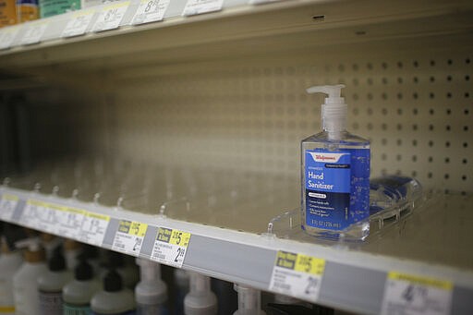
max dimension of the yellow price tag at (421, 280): 56 mm
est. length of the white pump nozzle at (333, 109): 55 mm
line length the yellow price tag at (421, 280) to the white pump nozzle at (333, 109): 189 mm
